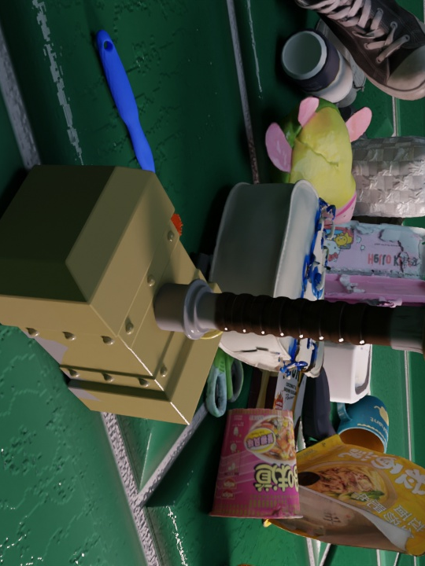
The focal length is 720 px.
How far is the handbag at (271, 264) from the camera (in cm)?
74.6
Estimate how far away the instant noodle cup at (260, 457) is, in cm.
75.8
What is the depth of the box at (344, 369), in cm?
110.7
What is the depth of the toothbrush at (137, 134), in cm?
56.9
